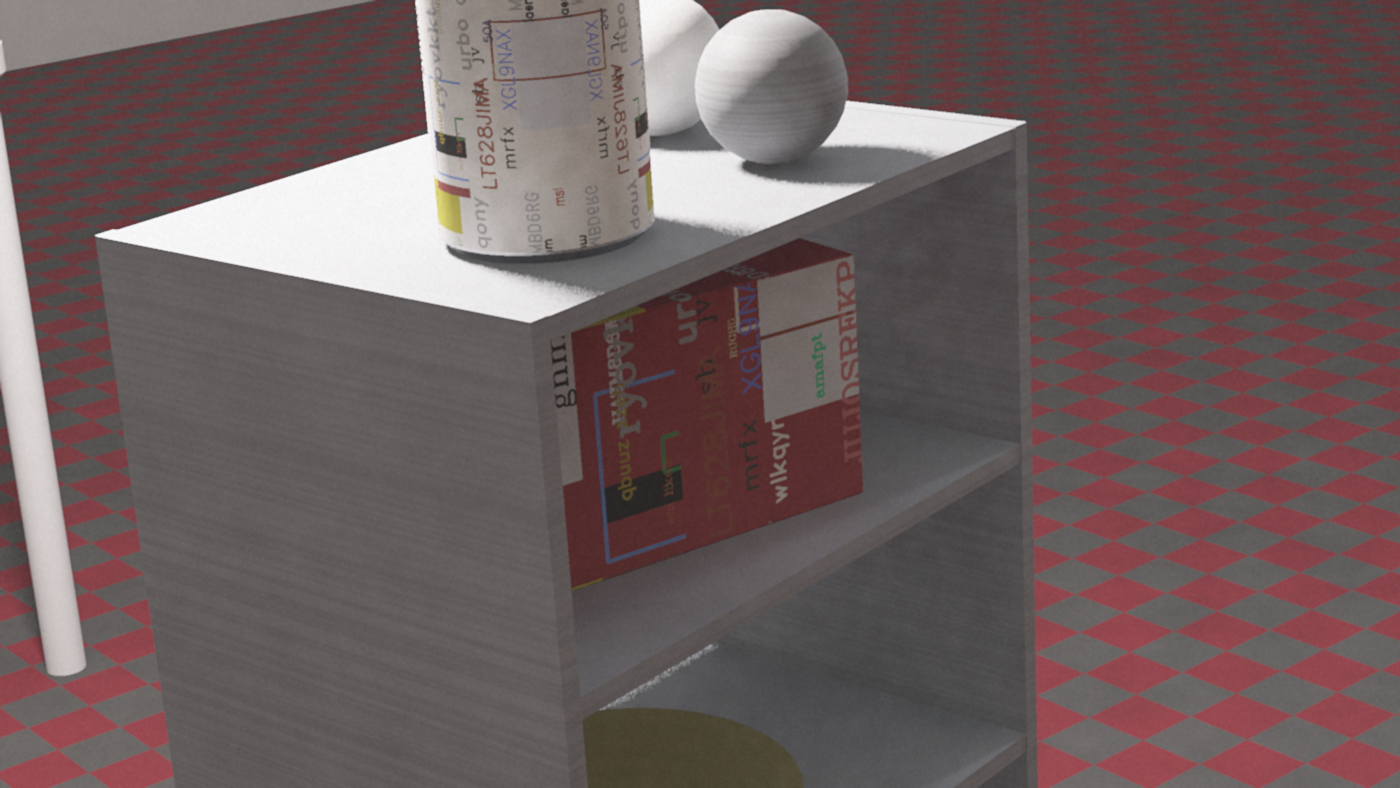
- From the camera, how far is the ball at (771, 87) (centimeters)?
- ~90.0 centimeters.
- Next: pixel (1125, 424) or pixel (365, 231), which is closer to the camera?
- Pixel (365, 231).
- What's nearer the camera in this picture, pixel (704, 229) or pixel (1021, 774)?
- Pixel (704, 229).
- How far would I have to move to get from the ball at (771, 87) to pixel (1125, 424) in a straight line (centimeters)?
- ~131.0 centimeters.
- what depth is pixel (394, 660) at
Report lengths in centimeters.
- ~85.8 centimeters.
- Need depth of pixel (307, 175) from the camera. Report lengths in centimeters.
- ~96.2 centimeters.
